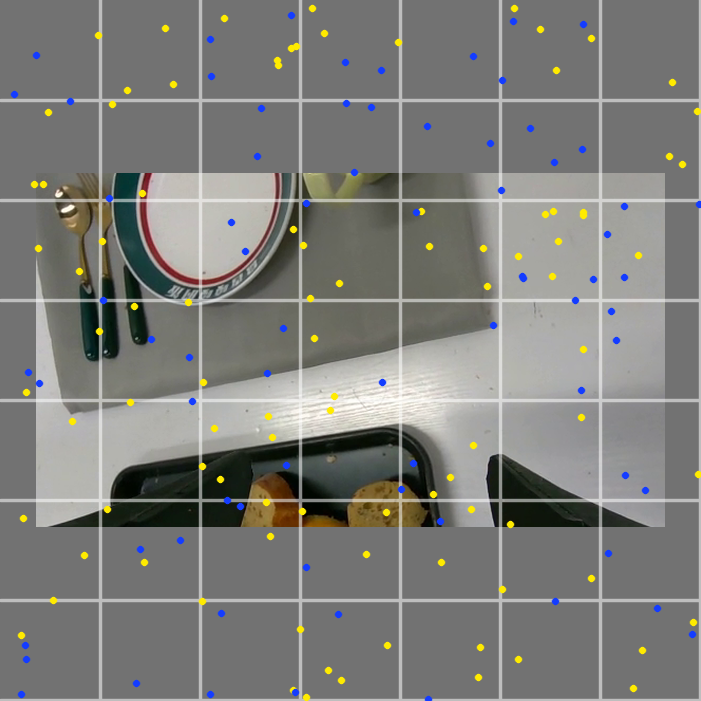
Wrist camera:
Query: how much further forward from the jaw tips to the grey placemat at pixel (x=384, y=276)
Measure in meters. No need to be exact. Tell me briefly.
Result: Estimated 0.22 meters.
